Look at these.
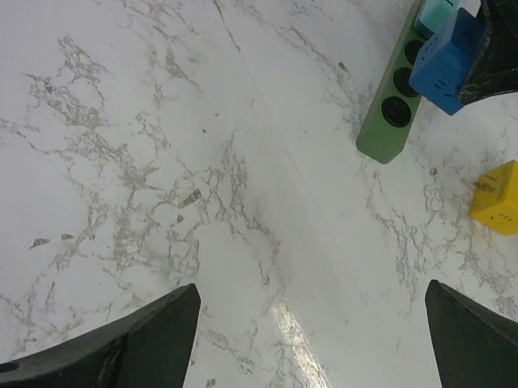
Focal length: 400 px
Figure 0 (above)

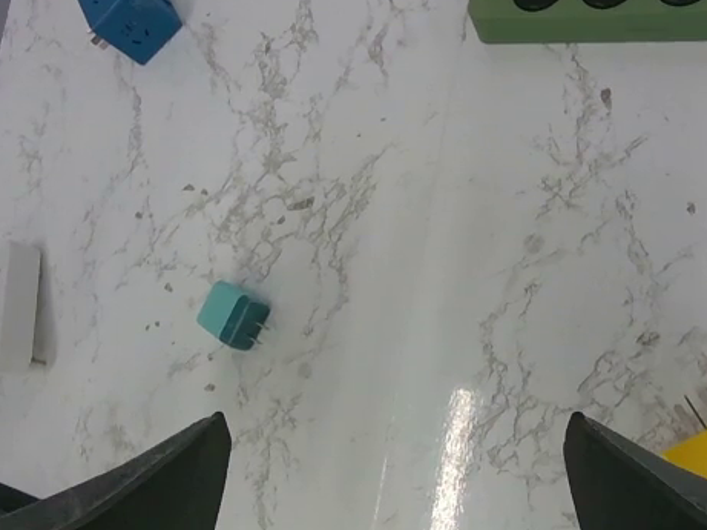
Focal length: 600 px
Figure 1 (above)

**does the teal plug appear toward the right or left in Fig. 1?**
left

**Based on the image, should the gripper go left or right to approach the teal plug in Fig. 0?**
right

